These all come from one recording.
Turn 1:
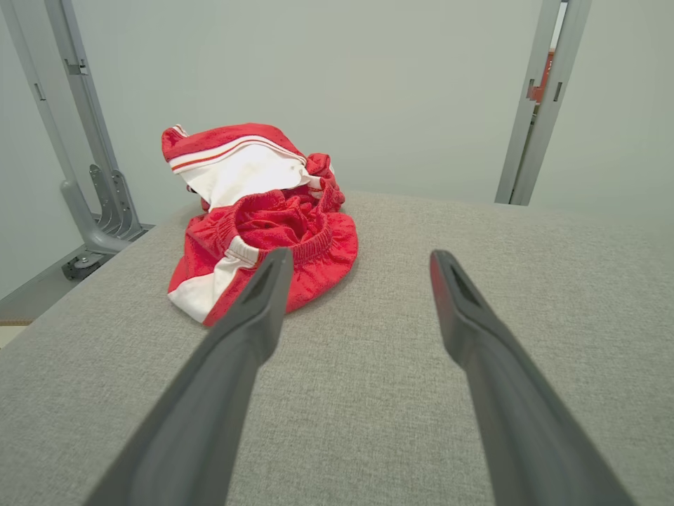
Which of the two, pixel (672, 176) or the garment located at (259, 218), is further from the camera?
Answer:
pixel (672, 176)
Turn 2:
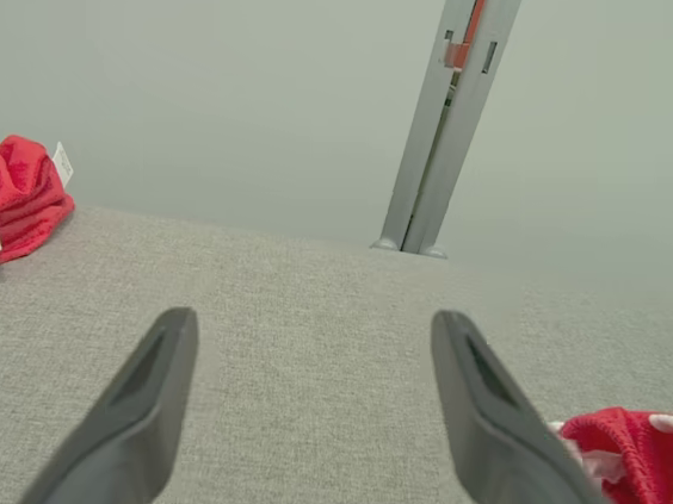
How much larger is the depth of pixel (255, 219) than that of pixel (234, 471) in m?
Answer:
0.528
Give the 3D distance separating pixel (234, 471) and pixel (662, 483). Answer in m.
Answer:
0.170
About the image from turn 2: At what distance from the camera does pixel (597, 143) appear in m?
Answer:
0.744
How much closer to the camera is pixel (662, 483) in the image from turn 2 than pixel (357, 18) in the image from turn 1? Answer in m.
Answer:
0.400
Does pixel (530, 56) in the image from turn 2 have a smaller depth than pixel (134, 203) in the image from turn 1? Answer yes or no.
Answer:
Yes.
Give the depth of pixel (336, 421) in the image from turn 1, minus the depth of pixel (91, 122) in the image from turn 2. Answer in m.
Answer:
-0.475
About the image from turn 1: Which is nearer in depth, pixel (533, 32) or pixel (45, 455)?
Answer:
pixel (45, 455)
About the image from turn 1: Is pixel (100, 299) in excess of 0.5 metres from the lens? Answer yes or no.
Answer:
No.
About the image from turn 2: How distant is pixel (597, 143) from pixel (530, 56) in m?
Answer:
0.144
